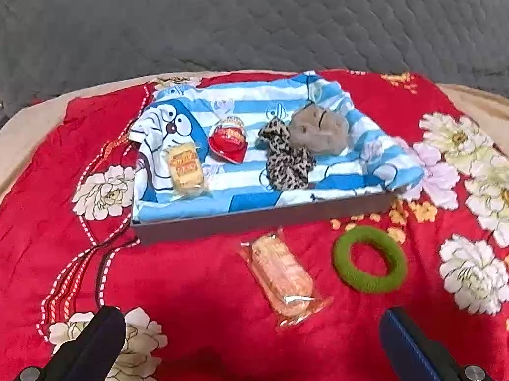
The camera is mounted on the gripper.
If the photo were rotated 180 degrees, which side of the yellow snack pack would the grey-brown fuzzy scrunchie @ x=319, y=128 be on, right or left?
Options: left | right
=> left
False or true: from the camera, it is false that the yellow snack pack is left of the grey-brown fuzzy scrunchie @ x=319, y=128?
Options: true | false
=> false
